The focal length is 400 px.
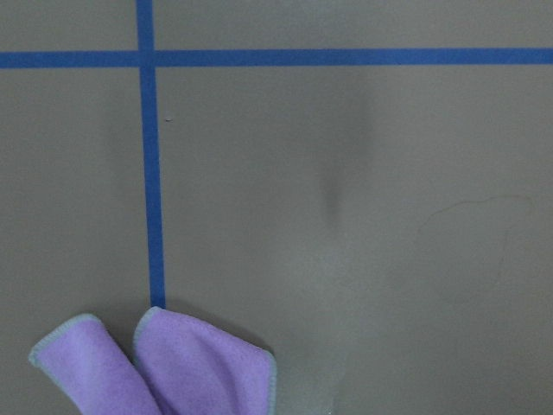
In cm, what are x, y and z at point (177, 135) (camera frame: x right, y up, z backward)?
(-6.5, 4.6, -25.9)

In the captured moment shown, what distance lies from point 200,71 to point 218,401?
0.703 feet

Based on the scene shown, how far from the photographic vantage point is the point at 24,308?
0.276m

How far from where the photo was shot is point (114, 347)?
0.262m

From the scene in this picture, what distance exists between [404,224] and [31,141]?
251 mm

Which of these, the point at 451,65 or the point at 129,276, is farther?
the point at 129,276

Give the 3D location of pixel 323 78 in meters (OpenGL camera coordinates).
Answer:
(0.029, 0.081, -0.254)

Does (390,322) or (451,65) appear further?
(390,322)

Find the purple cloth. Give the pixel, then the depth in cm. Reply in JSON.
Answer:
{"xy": [173, 371], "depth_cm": 26.3}

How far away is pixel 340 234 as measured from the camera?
268 mm

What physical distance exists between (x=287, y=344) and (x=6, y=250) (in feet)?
0.663

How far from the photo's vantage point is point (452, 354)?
0.280m

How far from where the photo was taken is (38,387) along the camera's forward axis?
28.5 cm

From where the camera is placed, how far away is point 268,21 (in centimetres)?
24.9

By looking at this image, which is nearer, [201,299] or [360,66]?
[360,66]

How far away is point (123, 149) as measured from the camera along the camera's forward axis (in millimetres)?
260

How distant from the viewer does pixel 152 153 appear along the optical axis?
0.260 metres

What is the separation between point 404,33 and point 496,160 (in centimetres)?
10.1
